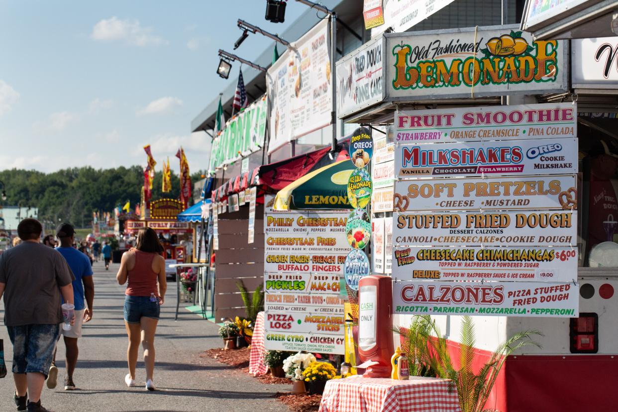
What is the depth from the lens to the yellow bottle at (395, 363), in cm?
630.5
